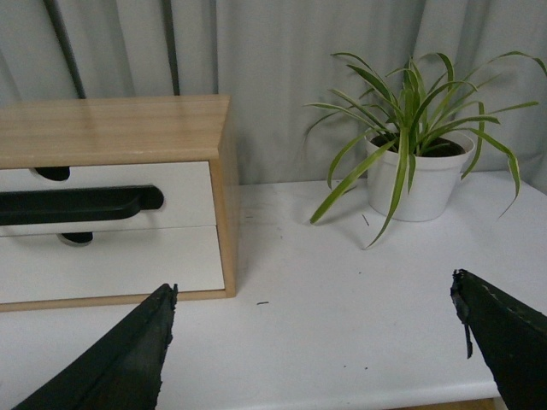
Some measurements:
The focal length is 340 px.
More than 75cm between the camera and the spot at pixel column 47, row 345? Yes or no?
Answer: no
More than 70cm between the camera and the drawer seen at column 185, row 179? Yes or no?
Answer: no
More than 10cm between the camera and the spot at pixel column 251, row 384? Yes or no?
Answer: yes
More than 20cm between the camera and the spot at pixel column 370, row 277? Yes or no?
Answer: yes
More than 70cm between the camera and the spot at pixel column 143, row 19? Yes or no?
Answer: no
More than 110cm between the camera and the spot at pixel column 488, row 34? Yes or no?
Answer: no
